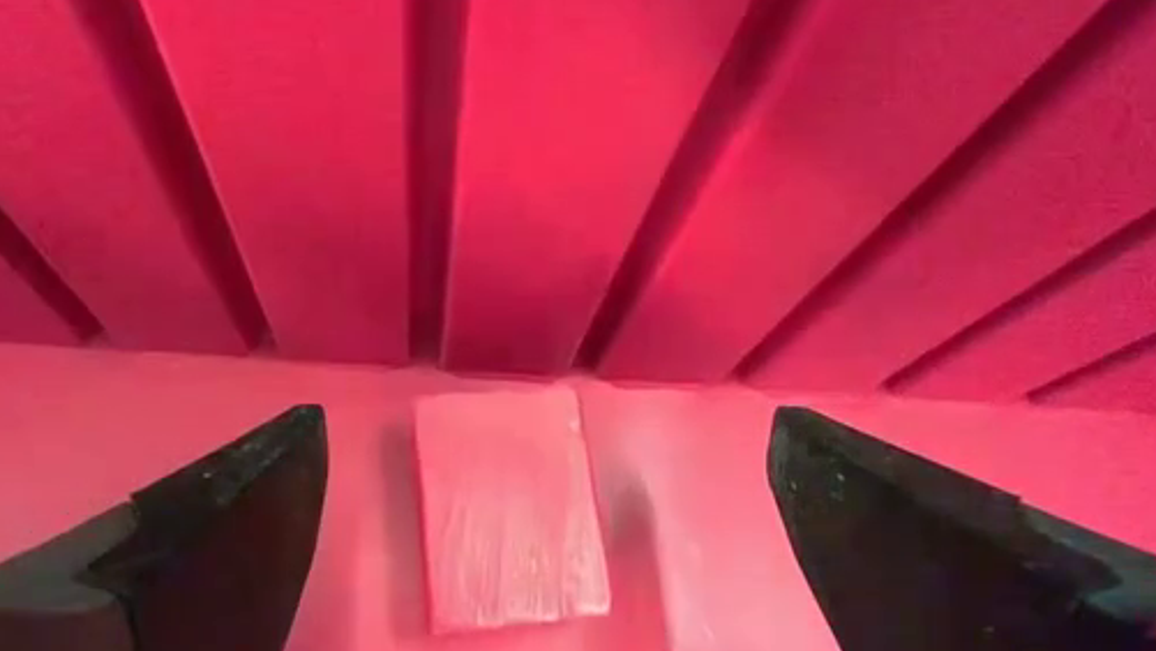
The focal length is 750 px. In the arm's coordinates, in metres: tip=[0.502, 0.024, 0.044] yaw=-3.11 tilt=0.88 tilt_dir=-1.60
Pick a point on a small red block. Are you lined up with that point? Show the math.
Small red block: pixel (513, 541)
Going straight down, the gripper lands at: (530, 489)
Error right in the image ≈ -0.003 m
Error up in the image ≈ -0.009 m
Image right, in the arm's axes = (cos(yaw), sin(yaw)) = (cos(-3.11), sin(-3.11)) = (-1.000, -0.032)
Image up, in the arm's axes = (-sin(yaw), cos(yaw)) = (0.032, -1.000)
Move = error right · image right + error up · image up = -0.003 · (-1.000, -0.032) + (-0.009) · (0.032, -1.000) = (0.003, 0.009) m
New position = tip + move = (0.502, 0.024) + (0.003, 0.009) = (0.505, 0.033) m
Distance to move = √(0.003² + 0.009²) = 0.009 m
Lined up (within 0.02 m)? 0.009 < 0.02, so yes
